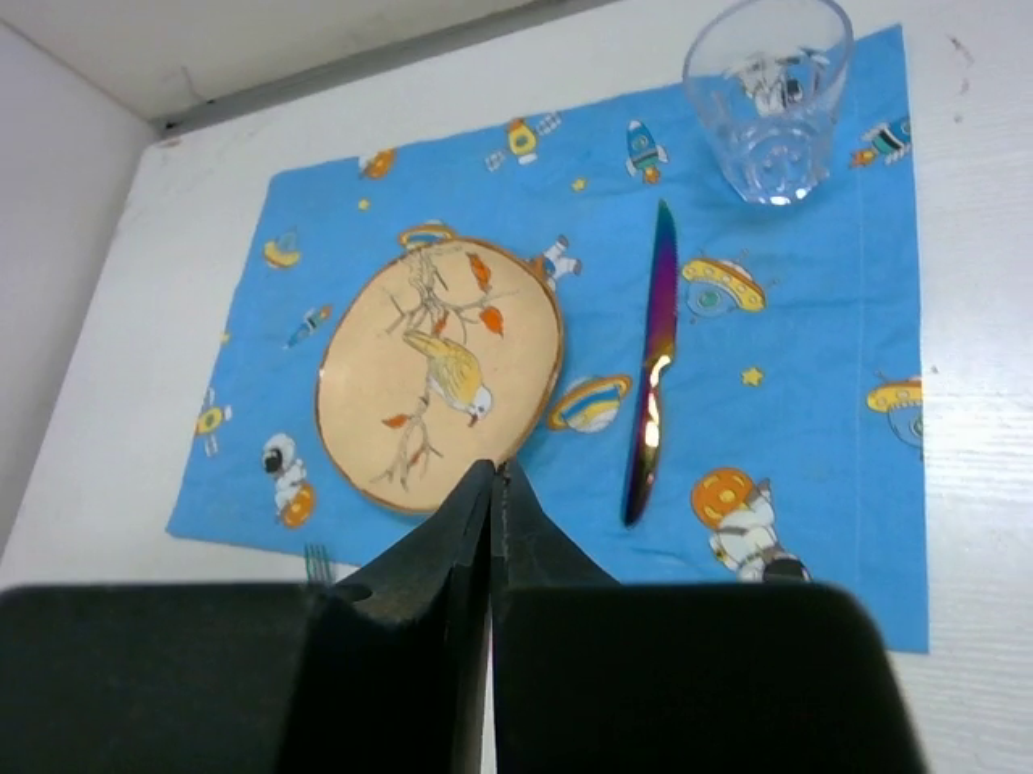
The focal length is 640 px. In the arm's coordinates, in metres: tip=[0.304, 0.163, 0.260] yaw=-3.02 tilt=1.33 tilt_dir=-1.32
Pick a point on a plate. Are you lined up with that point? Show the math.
Plate: at (439, 371)
Spot straight below the gripper: (708, 588)
Offset right in the image ≈ -0.165 m
Offset up in the image ≈ 0.157 m
Image right, in the arm's axes = (cos(yaw), sin(yaw)) = (cos(-3.02), sin(-3.02)) = (-0.993, -0.121)
Image up, in the arm's axes = (-sin(yaw), cos(yaw)) = (0.121, -0.993)
Move = offset right × image right + offset up × image up = -0.165 × (-0.993, -0.121) + 0.157 × (0.121, -0.993) = (0.183, -0.136) m
New position = tip + move = (0.304, 0.163) + (0.183, -0.136) = (0.487, 0.027) m
Distance to move = √(0.183² + (-0.136)²) = 0.228 m
Lined up (within 0.02 m)? 0.228 ≥ 0.02, so no
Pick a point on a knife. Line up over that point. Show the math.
Knife: at (662, 321)
Spot straight below the gripper: (708, 588)
Offset right in the image ≈ -0.006 m
Offset up in the image ≈ 0.159 m
Image right, in the arm's axes = (cos(yaw), sin(yaw)) = (cos(-3.02), sin(-3.02)) = (-0.993, -0.121)
Image up, in the arm's axes = (-sin(yaw), cos(yaw)) = (0.121, -0.993)
Move = offset right × image right + offset up × image up = -0.006 × (-0.993, -0.121) + 0.159 × (0.121, -0.993) = (0.025, -0.157) m
New position = tip + move = (0.304, 0.163) + (0.025, -0.157) = (0.329, 0.006) m
Distance to move = √(0.025² + (-0.157)²) = 0.159 m
Lined up to begin with (within 0.02 m)? 0.159 ≥ 0.02, so no
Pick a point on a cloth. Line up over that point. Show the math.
Cloth: at (791, 476)
Spot straight below the gripper: (708, 588)
Offset right in the image ≈ 0.051 m
Offset up in the image ≈ 0.054 m
Image right, in the arm's axes = (cos(yaw), sin(yaw)) = (cos(-3.02), sin(-3.02)) = (-0.993, -0.121)
Image up, in the arm's axes = (-sin(yaw), cos(yaw)) = (0.121, -0.993)
Move = offset right × image right + offset up × image up = 0.051 × (-0.993, -0.121) + 0.054 × (0.121, -0.993) = (-0.044, -0.060) m
New position = tip + move = (0.304, 0.163) + (-0.044, -0.060) = (0.260, 0.103) m
Distance to move = √((-0.044)² + (-0.060)²) = 0.074 m
Lined up to begin with (within 0.02 m)? 0.074 ≥ 0.02, so no
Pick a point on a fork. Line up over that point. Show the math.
Fork: at (317, 560)
Spot straight below the gripper: (708, 588)
Offset right in the image ≈ -0.275 m
Offset up in the image ≈ 0.037 m
Image right, in the arm's axes = (cos(yaw), sin(yaw)) = (cos(-3.02), sin(-3.02)) = (-0.993, -0.121)
Image up, in the arm's axes = (-sin(yaw), cos(yaw)) = (0.121, -0.993)
Move = offset right × image right + offset up × image up = -0.275 × (-0.993, -0.121) + 0.037 × (0.121, -0.993) = (0.278, -0.003) m
New position = tip + move = (0.304, 0.163) + (0.278, -0.003) = (0.582, 0.160) m
Distance to move = √(0.278² + (-0.003)²) = 0.278 m
Lined up to begin with (within 0.02 m)? 0.278 ≥ 0.02, so no
